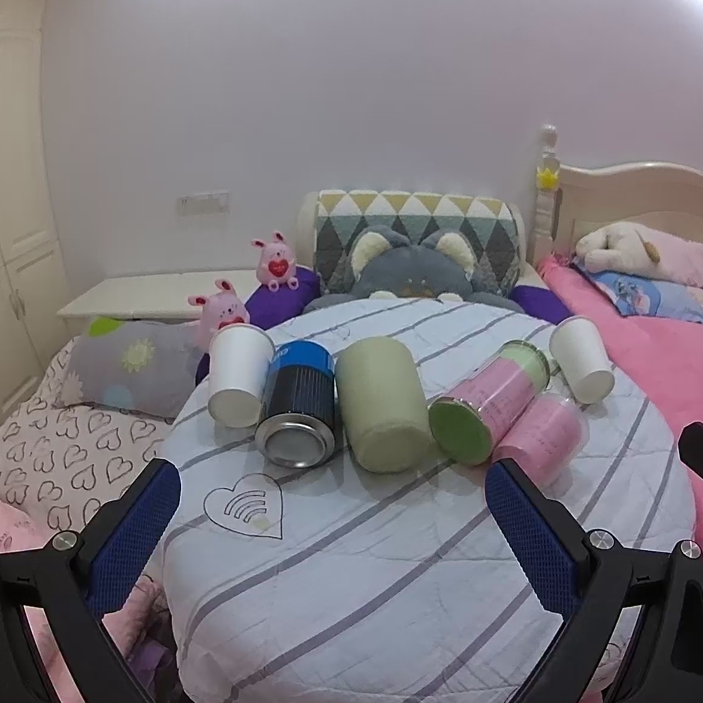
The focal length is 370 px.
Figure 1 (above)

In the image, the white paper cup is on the left.
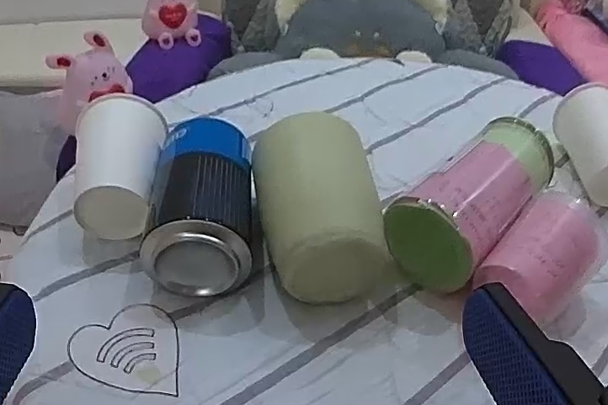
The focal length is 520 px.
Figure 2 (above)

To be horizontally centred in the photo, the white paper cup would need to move right.
